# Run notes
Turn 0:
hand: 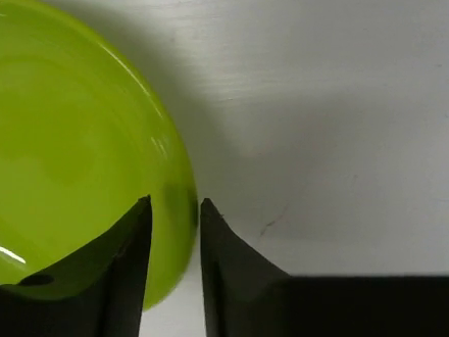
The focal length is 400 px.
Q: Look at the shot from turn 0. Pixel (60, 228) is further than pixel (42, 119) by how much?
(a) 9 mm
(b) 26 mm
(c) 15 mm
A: (b)
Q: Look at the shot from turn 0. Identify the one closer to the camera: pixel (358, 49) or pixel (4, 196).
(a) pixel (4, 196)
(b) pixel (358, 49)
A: (b)
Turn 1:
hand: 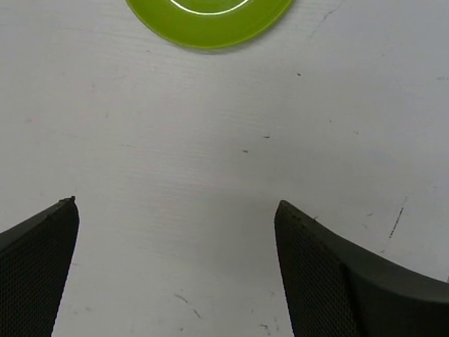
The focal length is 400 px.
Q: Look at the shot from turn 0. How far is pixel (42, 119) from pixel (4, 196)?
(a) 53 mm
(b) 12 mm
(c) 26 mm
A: (a)
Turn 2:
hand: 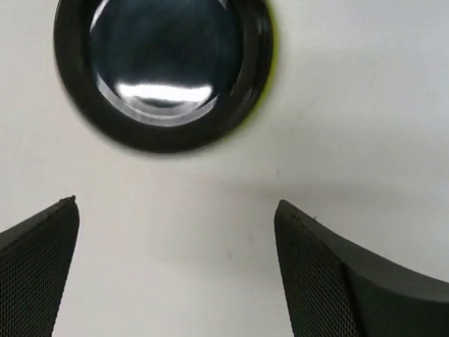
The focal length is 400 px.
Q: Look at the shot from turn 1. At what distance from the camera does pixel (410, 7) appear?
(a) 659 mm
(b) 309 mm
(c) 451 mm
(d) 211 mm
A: (b)
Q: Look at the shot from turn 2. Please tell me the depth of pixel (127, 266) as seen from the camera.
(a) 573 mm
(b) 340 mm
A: (b)
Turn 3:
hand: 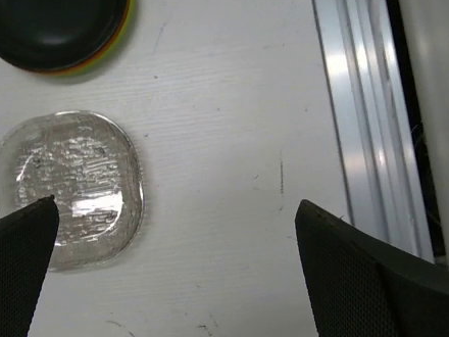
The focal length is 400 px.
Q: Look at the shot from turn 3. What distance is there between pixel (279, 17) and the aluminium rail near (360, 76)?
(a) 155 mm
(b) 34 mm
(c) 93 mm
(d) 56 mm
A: (c)
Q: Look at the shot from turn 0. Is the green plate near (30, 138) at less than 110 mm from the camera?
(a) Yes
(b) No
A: (b)
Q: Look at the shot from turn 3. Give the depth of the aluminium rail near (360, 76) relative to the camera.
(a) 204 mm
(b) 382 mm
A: (b)
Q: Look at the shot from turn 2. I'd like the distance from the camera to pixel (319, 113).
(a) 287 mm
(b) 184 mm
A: (a)
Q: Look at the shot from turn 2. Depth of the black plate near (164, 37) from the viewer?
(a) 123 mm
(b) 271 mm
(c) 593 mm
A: (b)
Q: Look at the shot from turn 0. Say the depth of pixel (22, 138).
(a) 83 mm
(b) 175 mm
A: (b)
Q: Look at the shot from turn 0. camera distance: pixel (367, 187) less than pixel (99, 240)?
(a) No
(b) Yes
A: (a)
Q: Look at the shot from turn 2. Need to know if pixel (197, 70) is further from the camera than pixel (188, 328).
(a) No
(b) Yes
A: (a)
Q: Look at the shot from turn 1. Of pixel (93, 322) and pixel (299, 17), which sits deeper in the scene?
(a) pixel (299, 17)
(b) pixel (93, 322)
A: (b)
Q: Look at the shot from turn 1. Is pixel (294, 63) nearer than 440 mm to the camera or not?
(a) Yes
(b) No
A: (a)
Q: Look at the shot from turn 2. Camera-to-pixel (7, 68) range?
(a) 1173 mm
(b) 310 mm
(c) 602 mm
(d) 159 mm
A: (b)
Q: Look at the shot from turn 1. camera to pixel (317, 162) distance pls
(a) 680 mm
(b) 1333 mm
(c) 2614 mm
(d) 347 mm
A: (d)
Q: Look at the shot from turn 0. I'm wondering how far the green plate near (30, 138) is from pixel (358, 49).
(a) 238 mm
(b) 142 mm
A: (b)
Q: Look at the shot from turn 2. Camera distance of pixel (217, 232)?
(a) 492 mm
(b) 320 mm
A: (b)
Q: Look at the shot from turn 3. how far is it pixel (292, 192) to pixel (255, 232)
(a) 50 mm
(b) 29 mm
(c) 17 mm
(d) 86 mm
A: (a)
